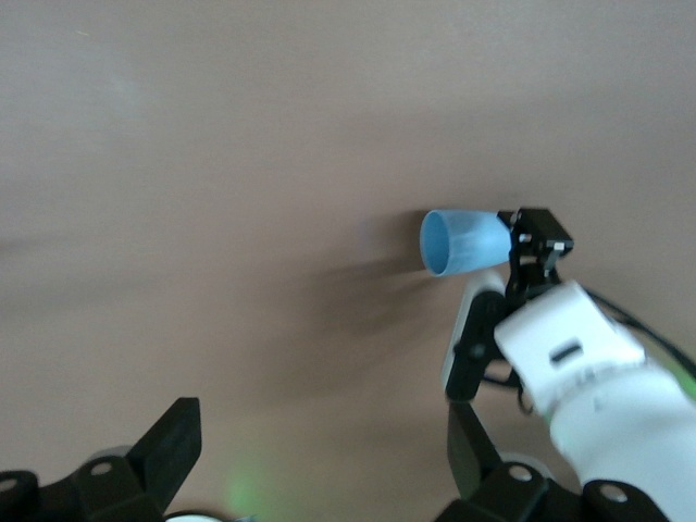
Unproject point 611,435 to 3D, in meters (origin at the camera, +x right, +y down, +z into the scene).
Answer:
(0.163, 0.106, 0.261)

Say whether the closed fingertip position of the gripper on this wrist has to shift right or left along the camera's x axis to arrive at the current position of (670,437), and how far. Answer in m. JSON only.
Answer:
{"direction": "right", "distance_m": 0.195}

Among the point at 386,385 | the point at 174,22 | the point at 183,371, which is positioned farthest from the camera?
the point at 386,385

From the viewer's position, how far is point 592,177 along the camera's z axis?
0.557m

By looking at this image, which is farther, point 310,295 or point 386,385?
point 386,385

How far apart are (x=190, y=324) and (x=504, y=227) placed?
1.304 ft

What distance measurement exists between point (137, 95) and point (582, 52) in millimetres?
500

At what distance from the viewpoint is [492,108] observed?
497mm

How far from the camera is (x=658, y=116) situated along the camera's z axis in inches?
21.42

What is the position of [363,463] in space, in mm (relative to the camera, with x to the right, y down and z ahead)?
(19, 312, 660)

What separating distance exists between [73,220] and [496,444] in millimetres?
693

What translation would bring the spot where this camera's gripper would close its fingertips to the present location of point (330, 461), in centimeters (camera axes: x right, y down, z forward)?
(-2.3, 23.9, 48.1)

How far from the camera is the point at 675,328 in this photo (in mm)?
689

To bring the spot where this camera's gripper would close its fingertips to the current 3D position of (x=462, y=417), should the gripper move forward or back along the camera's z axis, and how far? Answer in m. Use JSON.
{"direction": "back", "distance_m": 0.027}

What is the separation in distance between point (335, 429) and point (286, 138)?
0.417 meters

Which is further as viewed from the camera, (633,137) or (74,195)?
(633,137)

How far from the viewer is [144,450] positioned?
0.385 feet

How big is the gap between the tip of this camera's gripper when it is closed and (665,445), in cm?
21.0

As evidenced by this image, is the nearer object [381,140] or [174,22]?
[174,22]

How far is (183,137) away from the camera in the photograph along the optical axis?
1.455 feet

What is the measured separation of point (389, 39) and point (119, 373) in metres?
0.510

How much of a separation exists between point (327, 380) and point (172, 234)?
0.283 meters

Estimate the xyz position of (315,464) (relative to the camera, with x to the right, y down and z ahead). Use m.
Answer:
(-0.054, 0.305, 0.642)

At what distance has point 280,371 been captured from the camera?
56.9 cm

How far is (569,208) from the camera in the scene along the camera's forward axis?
56.7 centimetres

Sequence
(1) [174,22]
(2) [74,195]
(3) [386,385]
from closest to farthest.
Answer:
(1) [174,22] → (2) [74,195] → (3) [386,385]

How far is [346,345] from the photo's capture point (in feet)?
1.885
